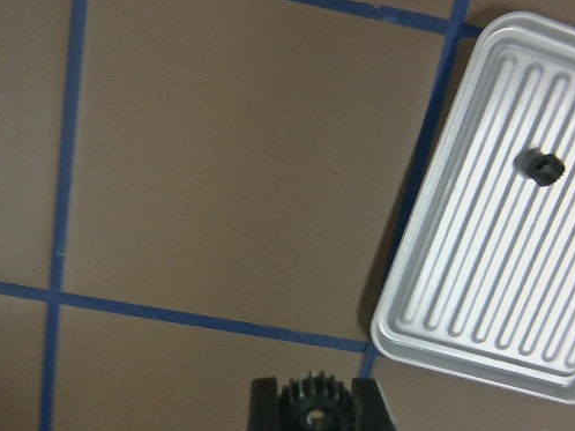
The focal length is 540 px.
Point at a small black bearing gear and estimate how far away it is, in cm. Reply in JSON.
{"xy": [316, 414], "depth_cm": 13.9}
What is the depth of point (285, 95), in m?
0.359
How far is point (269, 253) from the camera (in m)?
0.390
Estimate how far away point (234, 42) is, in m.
0.349
